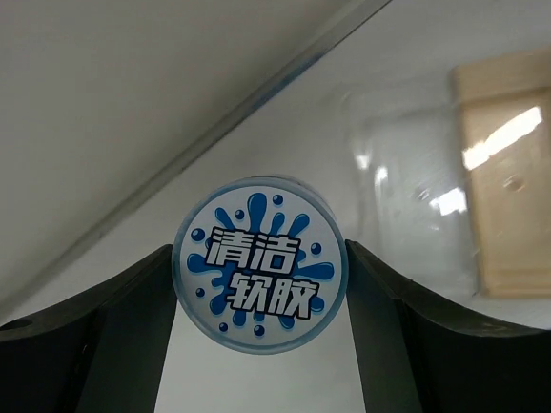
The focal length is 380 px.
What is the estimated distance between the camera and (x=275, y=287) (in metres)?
0.13

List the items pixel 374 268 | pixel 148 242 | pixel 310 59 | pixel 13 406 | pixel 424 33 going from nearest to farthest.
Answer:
1. pixel 13 406
2. pixel 374 268
3. pixel 424 33
4. pixel 310 59
5. pixel 148 242

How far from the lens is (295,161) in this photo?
37.8cm

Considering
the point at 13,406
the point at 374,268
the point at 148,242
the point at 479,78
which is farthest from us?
the point at 148,242

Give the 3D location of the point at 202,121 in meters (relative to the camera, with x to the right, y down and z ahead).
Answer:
(-0.078, -0.091, 0.405)

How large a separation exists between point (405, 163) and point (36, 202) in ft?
1.19

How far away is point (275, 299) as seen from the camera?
0.13m

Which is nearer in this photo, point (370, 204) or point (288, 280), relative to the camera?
point (288, 280)

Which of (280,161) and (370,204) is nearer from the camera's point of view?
(370,204)

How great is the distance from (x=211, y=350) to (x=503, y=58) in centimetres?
38.5

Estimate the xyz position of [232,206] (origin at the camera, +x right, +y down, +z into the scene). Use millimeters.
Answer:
(-15, 0, 133)

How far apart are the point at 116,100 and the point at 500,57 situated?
0.32 meters

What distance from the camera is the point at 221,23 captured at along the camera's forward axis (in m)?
0.30

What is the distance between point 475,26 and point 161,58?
0.872 ft

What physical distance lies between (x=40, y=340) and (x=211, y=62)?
1.014ft

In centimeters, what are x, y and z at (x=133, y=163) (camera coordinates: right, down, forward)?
(-15.4, -4.7, 40.9)

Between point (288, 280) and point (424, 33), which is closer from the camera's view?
point (288, 280)

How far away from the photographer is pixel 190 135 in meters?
0.42

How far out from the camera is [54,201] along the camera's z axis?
0.39 metres

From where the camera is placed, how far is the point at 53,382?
0.06 metres

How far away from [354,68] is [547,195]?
7.76 inches

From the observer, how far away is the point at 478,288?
30.2 cm

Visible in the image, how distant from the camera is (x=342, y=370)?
1.118ft
